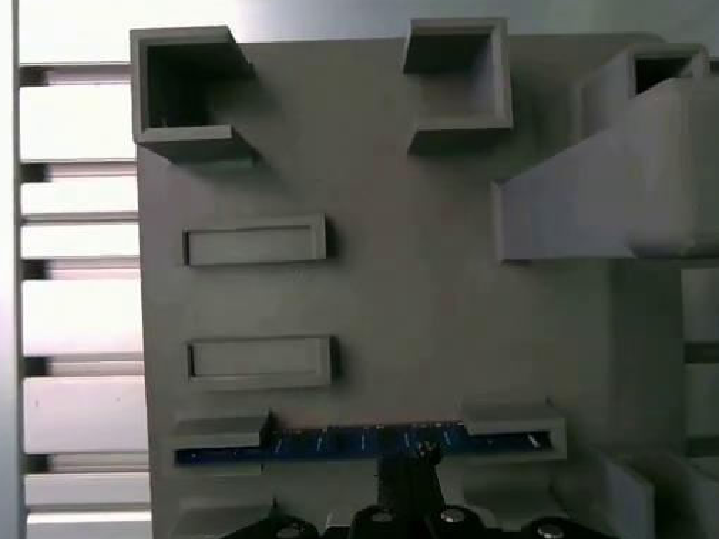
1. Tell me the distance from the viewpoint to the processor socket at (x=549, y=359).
Can't see any processor socket.
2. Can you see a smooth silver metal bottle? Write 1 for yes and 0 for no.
0
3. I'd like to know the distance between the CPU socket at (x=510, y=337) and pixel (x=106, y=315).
Not in view.
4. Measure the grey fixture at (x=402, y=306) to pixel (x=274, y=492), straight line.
Approximately 0.090 m.
